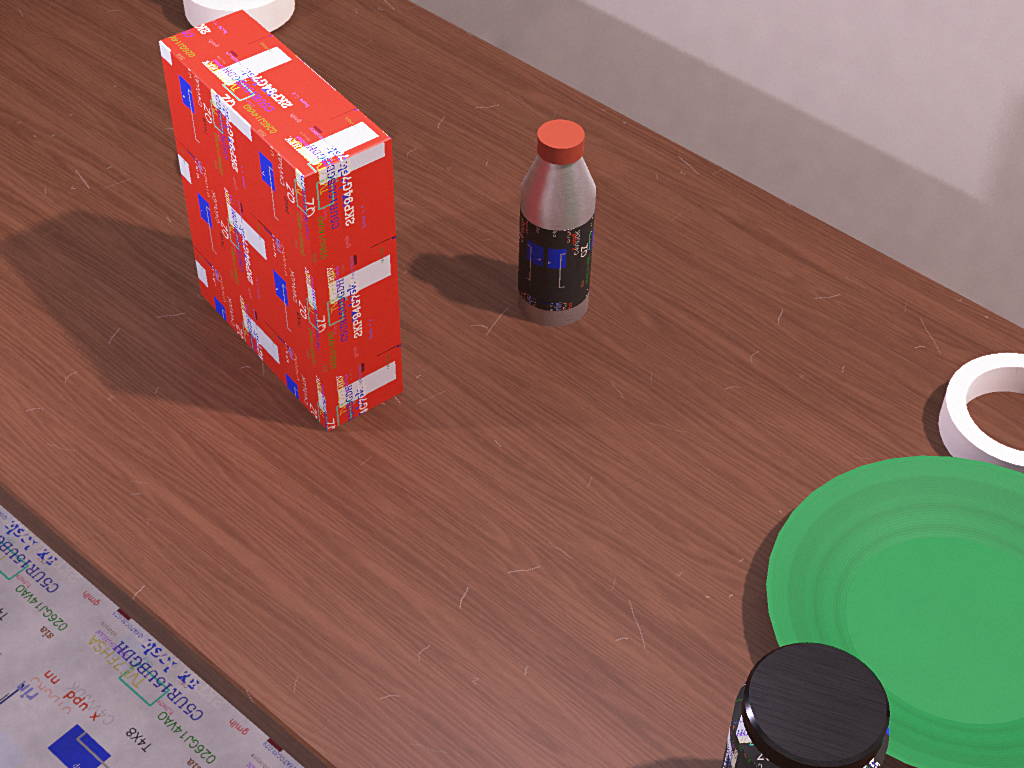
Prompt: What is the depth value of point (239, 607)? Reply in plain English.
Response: Roughly 951 mm from the viewpoint.

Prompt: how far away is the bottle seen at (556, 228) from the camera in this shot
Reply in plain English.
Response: 1053 mm or so.

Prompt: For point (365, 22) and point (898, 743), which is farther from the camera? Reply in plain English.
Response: I'd go with point (365, 22).

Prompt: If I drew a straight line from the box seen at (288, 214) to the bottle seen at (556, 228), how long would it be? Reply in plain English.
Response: About 197 mm apart.

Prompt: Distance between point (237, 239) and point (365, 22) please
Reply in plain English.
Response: Somewhere around 408 mm.

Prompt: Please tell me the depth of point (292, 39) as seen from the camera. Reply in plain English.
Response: Roughly 1348 mm.

